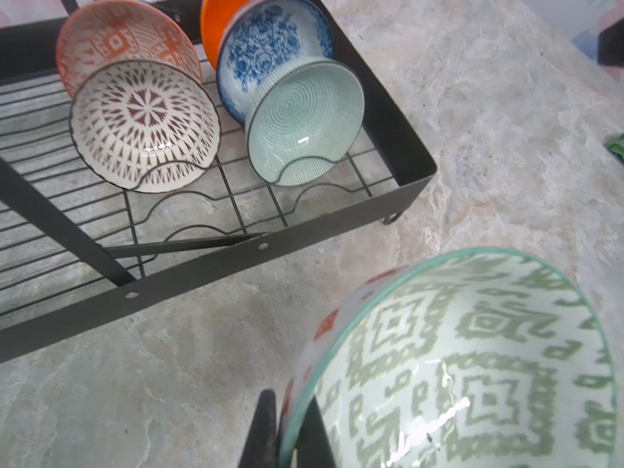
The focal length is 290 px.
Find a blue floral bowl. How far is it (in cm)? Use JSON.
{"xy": [278, 29], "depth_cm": 29.4}
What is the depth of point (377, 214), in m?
0.260
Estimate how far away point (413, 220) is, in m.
0.306
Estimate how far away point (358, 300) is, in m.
0.087
